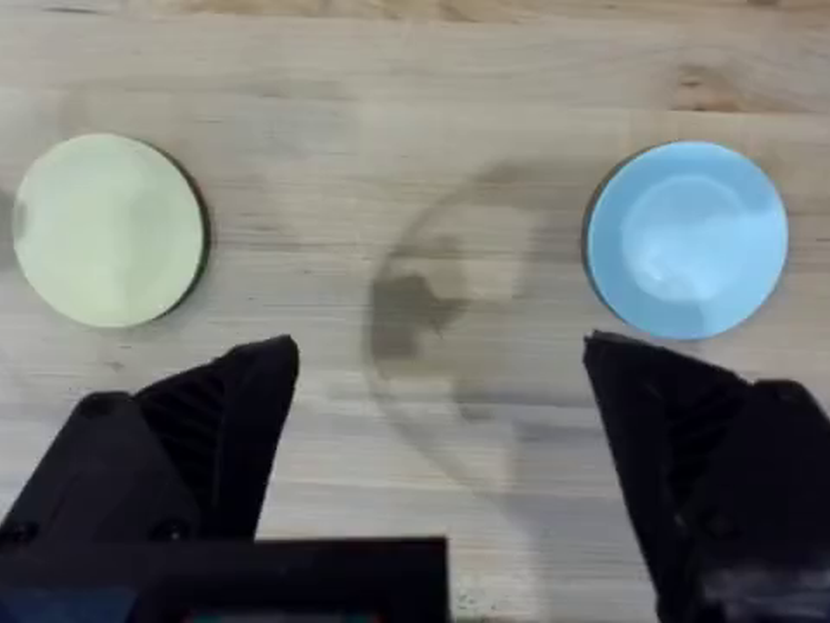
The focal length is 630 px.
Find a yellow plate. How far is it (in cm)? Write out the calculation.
Location: (108, 213)
Opposite edges: (109, 135), (109, 326)
Span in the image = 326 - 135 = 191 px
Actual span ≈ 11.5 cm
Depth = focal length * actual span / span in the image = 630 * 11.5 / 191 = 37.9 cm
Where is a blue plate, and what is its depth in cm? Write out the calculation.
Location: (689, 215)
Opposite edges: (587, 240), (787, 240)
Span in the image = 787 - 587 = 200 px
Actual span ≈ 11.5 cm
Depth = focal length * actual span / span in the image = 630 * 11.5 / 200 = 36.2 cm
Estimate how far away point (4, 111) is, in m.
0.376
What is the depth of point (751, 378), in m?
0.385
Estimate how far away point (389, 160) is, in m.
0.374
